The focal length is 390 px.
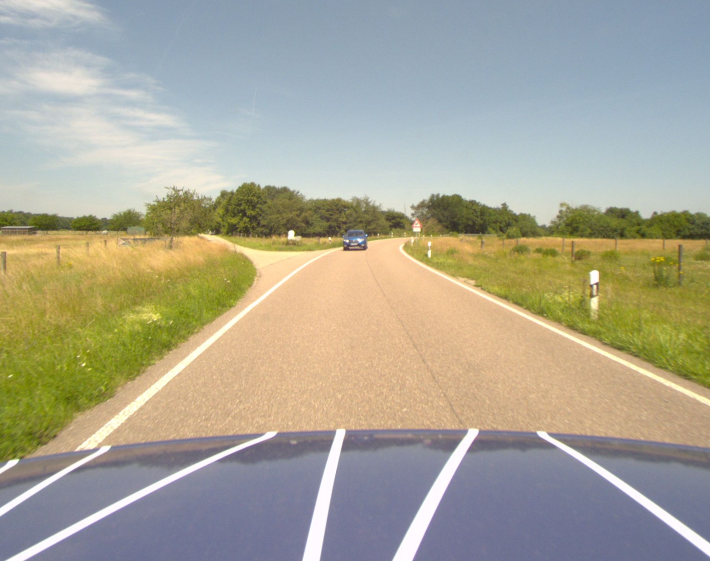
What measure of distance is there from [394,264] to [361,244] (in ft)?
38.1

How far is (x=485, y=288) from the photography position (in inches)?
482

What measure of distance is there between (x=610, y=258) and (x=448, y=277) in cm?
1901

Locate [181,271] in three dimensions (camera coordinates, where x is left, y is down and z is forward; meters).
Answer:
(5.41, -0.31, 12.06)

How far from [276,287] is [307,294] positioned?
6.60 ft

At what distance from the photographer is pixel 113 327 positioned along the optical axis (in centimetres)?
688

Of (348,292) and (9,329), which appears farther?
(348,292)

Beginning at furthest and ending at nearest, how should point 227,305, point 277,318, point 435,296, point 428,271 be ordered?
point 428,271 > point 435,296 > point 227,305 > point 277,318

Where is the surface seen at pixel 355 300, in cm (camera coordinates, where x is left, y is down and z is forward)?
(1, 44, 937)

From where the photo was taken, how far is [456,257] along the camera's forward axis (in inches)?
862

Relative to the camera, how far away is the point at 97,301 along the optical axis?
25.1 feet

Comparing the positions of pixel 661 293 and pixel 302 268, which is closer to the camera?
pixel 661 293

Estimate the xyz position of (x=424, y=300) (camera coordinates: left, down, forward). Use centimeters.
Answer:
(-163, 46, 952)

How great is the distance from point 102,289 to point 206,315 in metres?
3.02

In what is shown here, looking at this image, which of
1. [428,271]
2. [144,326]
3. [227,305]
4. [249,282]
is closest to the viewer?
[144,326]

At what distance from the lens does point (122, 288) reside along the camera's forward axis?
894cm

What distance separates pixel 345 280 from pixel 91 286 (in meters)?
7.21

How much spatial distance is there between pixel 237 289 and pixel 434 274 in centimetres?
795

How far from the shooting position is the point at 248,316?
7.93m

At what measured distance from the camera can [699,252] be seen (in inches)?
1346

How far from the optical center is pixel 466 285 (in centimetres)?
1297

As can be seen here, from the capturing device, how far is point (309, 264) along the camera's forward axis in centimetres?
1920

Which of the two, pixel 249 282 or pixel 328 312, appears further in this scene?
pixel 249 282
